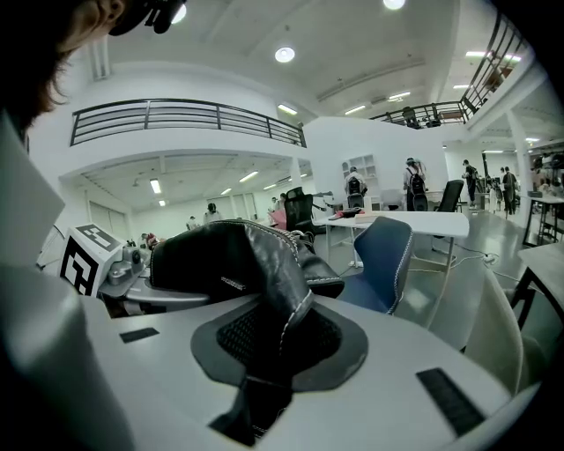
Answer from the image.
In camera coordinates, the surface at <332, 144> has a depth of 343.4 centimetres.
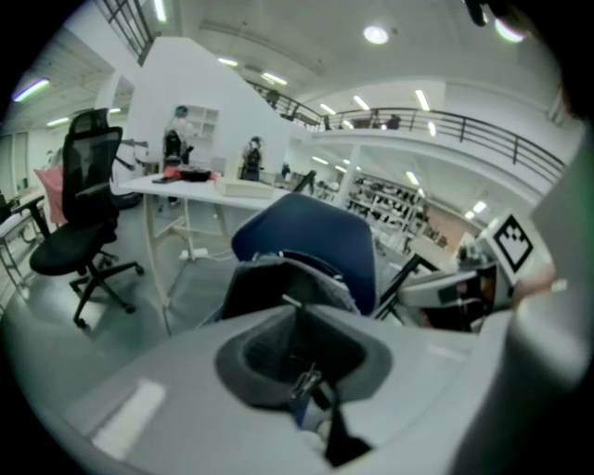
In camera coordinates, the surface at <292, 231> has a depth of 38.7 centimetres.
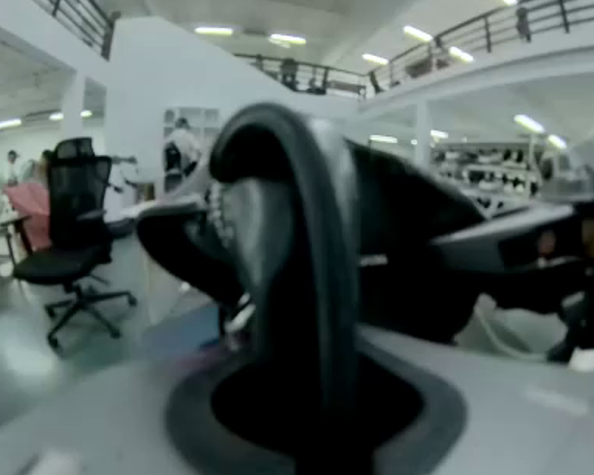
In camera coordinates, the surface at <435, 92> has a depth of 316.0 centimetres.
